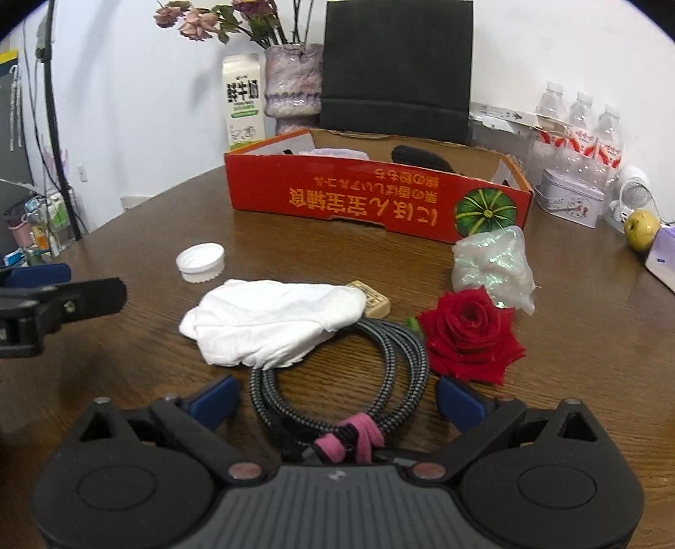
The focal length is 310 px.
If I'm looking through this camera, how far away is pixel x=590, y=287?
24.0 centimetres
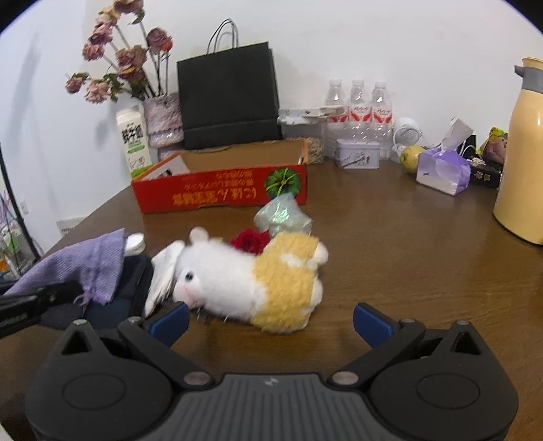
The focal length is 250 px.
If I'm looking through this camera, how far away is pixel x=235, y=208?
42.2 centimetres
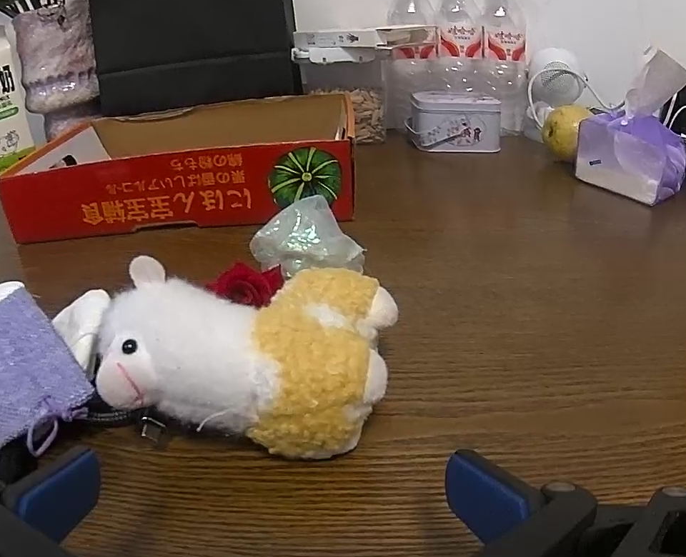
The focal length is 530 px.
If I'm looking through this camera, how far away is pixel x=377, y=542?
18.2 centimetres
